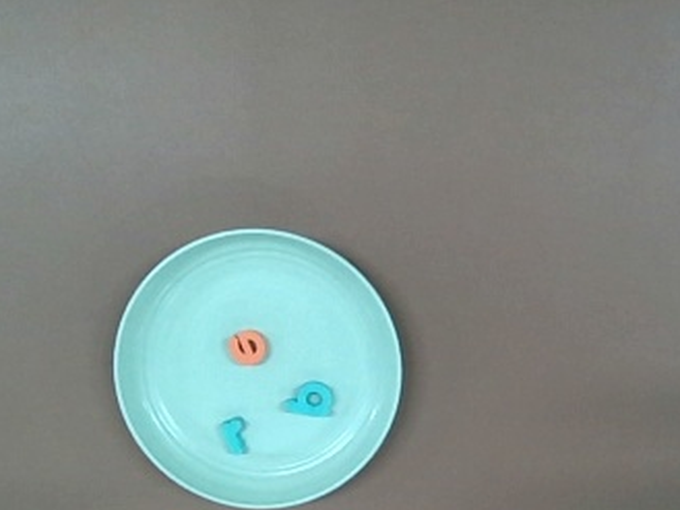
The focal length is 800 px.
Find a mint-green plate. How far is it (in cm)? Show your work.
Location: (277, 283)
Opposite edges: (114, 369), (402, 369)
Size in the image = 402 - 114 = 288 px
Real size ~ 19.9 cm
Depth = focal length * real size / size in the image = 800 * 19.9 / 288 = 55.3 cm
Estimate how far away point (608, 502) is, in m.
0.598
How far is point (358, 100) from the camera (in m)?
0.547
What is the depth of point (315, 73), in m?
0.543
